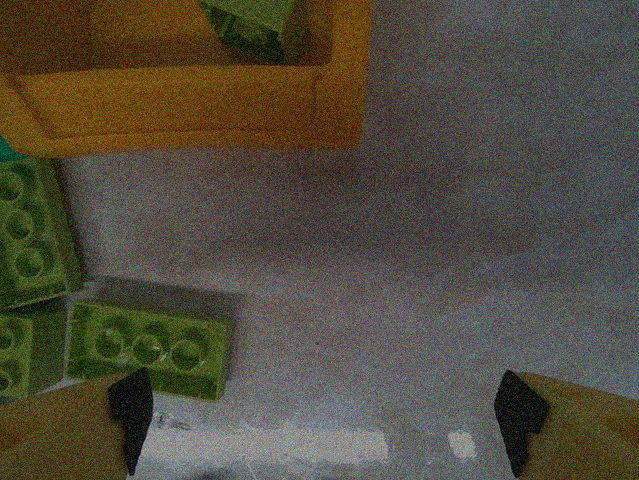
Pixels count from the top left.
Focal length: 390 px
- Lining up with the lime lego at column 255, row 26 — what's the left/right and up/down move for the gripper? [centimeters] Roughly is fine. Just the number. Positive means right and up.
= (-2, 8)
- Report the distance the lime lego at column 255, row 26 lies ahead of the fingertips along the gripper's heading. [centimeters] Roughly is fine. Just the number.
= 9
